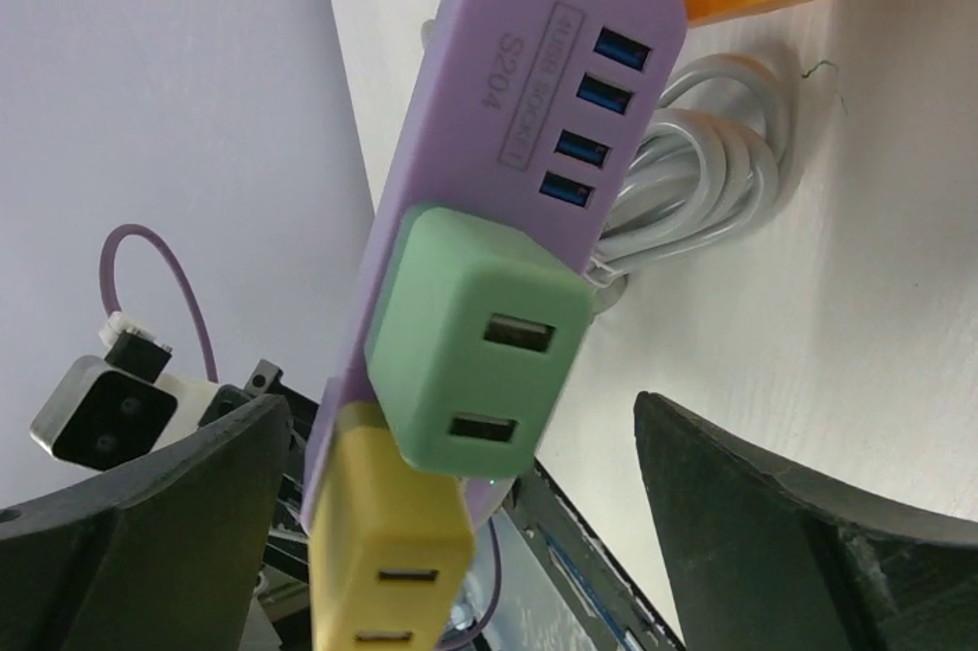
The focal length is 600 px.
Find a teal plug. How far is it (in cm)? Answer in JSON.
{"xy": [482, 313], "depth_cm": 9.9}
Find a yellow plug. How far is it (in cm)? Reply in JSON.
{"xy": [391, 543], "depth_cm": 11.1}
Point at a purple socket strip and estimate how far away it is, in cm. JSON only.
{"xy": [514, 49], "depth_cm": 11.0}
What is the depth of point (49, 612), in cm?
6.4
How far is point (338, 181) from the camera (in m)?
0.770
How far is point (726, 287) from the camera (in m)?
0.219
